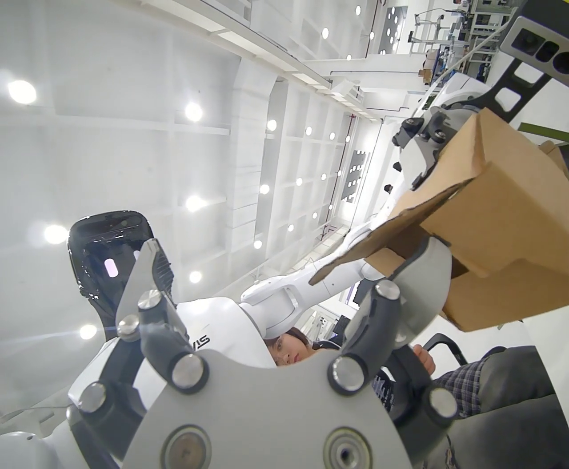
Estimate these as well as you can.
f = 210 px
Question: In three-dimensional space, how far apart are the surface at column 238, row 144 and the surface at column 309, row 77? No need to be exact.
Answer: Looks like 193 cm.

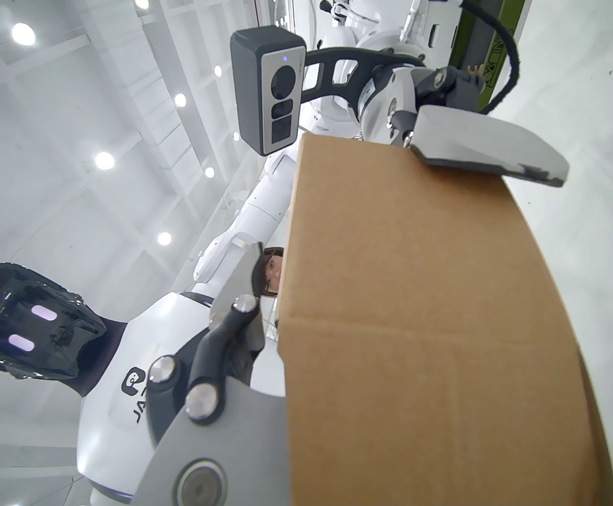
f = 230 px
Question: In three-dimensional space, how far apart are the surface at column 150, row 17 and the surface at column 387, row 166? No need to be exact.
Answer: Looks like 497 cm.

